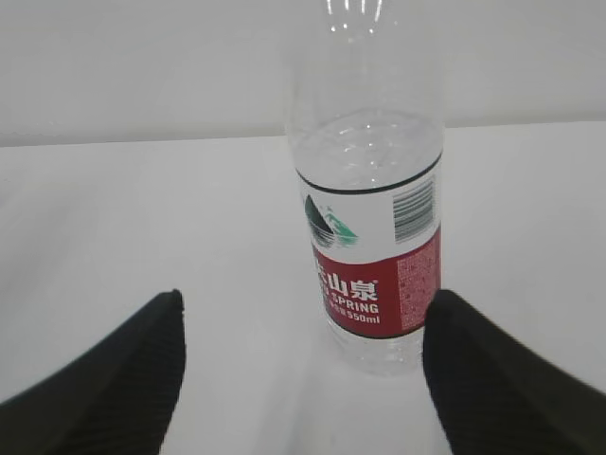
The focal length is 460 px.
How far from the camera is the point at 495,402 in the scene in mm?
81

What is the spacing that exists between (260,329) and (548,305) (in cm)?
17.0

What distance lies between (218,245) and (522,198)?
0.233 metres

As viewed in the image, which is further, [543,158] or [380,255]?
[543,158]

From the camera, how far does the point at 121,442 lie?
80 millimetres

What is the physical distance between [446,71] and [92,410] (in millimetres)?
426

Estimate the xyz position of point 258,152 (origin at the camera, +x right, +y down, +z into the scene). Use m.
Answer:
(-0.047, -0.059, 0.470)

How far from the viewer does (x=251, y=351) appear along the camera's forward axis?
0.278 metres

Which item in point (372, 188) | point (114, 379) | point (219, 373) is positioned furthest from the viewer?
point (219, 373)

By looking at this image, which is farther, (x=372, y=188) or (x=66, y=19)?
(x=66, y=19)

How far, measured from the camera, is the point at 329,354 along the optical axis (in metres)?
0.267

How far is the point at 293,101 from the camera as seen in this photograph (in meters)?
0.480

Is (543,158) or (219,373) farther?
(543,158)

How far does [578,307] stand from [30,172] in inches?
20.70

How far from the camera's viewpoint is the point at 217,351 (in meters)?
0.282

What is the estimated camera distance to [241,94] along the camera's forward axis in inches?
19.08

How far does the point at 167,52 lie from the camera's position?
470 millimetres

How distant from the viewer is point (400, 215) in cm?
18.3

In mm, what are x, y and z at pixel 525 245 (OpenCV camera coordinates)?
(146, 23, 310)

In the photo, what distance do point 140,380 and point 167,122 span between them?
18.52 inches

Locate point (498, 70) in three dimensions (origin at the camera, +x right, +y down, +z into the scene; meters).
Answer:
(0.175, -0.127, 0.424)

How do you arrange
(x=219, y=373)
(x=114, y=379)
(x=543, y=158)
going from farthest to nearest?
(x=543, y=158)
(x=219, y=373)
(x=114, y=379)

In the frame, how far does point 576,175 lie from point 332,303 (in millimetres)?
245
